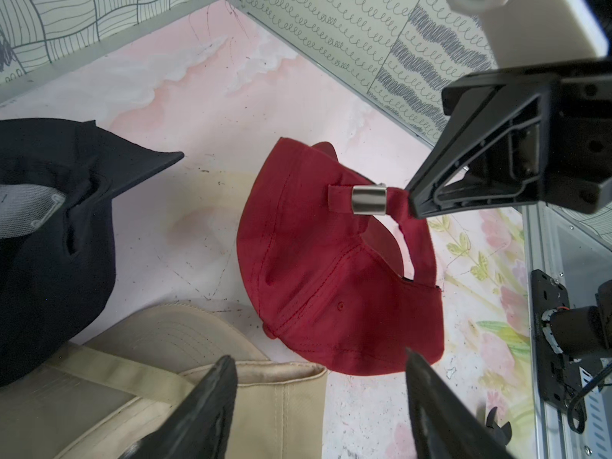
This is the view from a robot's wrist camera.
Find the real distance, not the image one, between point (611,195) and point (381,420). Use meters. 0.26 m
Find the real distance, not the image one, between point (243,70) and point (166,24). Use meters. 0.14 m
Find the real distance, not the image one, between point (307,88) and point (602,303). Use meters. 0.51 m
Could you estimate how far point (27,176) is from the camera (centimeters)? 23 cm
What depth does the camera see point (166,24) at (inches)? 16 in
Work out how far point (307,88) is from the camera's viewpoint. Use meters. 0.45 m
